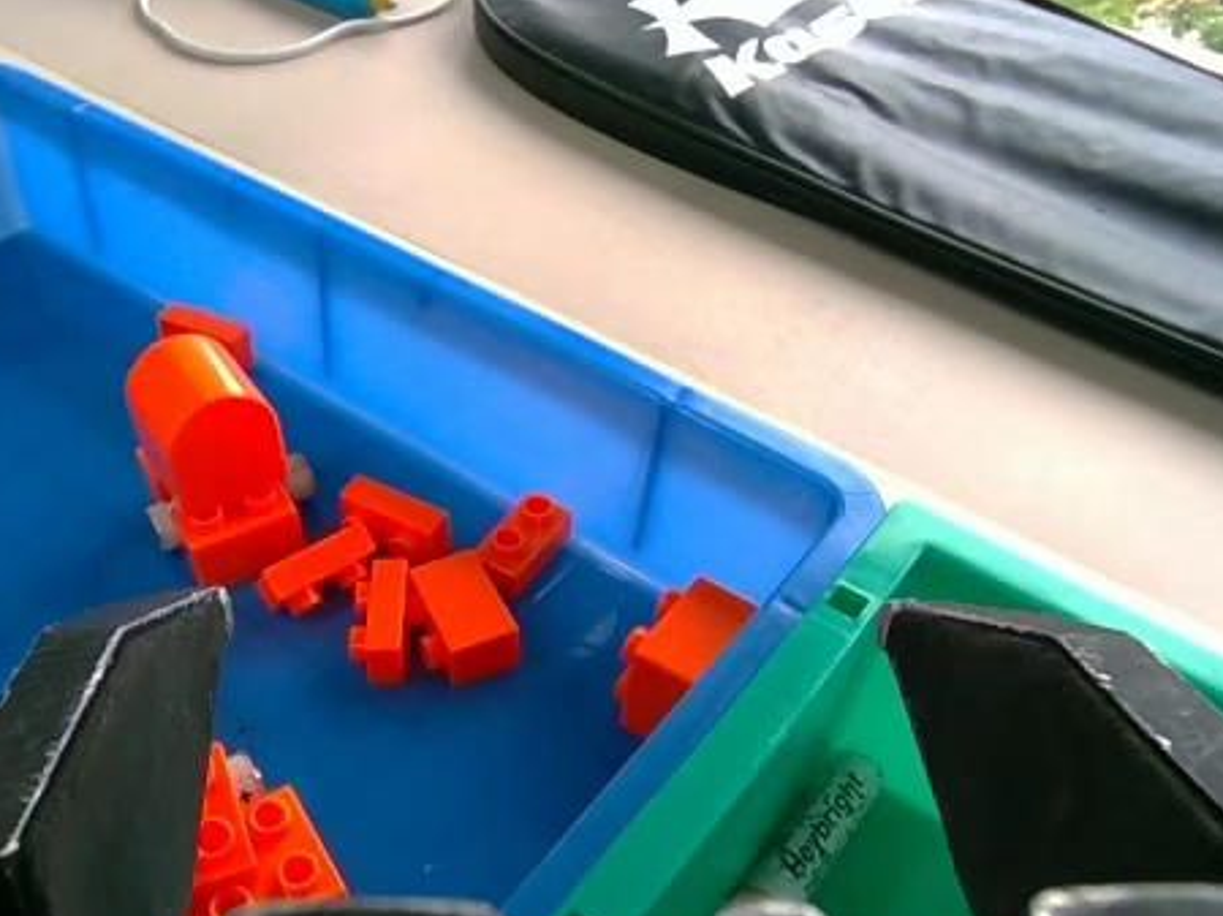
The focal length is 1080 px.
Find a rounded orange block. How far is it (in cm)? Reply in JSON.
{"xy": [210, 433], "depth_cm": 26.2}
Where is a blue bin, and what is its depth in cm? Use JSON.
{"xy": [409, 373], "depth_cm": 29.5}
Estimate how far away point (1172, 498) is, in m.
0.306
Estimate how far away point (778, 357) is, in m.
0.346
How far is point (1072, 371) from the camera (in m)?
0.343
